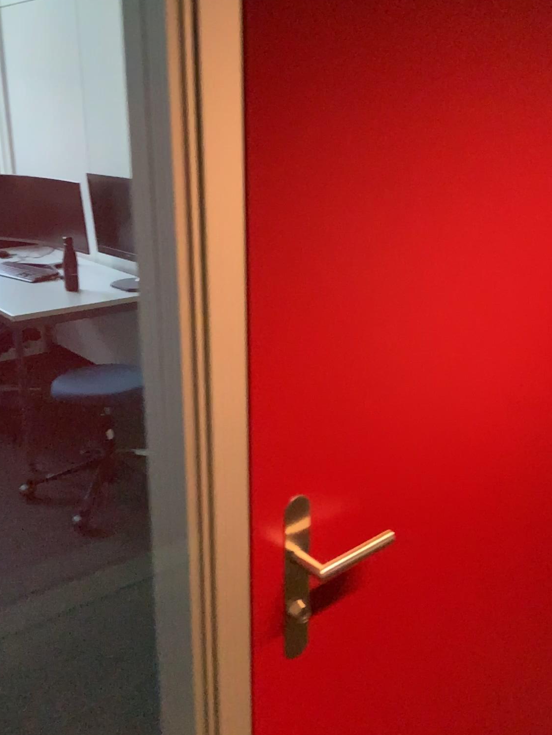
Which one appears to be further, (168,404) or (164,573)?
(164,573)

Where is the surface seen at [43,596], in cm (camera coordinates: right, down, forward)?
(-78, 77, 267)

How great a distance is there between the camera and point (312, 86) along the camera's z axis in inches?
32.8

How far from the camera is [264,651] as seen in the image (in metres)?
1.02

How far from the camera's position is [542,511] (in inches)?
55.5

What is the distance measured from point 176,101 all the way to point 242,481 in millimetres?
426

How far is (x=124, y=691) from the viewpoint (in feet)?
7.39

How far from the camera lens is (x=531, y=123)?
3.58 ft

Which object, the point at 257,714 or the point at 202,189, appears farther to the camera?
the point at 257,714

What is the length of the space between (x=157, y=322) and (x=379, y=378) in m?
0.33

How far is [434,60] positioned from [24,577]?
2.38 meters

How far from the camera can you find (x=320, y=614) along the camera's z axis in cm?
107

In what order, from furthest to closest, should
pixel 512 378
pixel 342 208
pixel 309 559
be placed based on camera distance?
pixel 512 378, pixel 309 559, pixel 342 208

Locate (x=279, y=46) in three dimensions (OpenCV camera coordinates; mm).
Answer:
(4, -329, 792)

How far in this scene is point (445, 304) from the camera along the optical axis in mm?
1072

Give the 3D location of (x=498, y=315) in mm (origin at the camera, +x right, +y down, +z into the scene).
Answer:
(330, -77, 1160)

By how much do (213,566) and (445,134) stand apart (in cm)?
61

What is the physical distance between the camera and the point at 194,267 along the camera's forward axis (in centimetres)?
80

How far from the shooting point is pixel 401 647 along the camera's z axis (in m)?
1.22

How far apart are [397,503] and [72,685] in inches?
61.3

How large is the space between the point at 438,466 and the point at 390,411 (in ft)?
0.53

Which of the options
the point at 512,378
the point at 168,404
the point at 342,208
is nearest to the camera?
the point at 168,404

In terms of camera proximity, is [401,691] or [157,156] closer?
[157,156]
